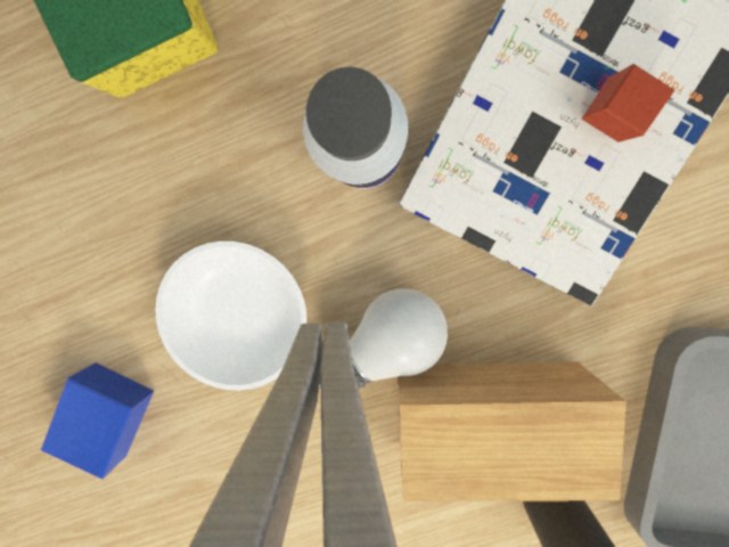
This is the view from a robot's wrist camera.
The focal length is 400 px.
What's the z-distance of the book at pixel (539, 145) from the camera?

roughly 209mm

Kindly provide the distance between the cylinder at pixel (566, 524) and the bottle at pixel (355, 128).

roughly 241mm

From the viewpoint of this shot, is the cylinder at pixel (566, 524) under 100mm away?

nope

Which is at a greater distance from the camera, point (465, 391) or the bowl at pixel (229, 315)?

the bowl at pixel (229, 315)

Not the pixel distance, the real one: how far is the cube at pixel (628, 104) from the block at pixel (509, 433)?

roughly 168mm

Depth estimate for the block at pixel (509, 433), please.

roughly 208mm

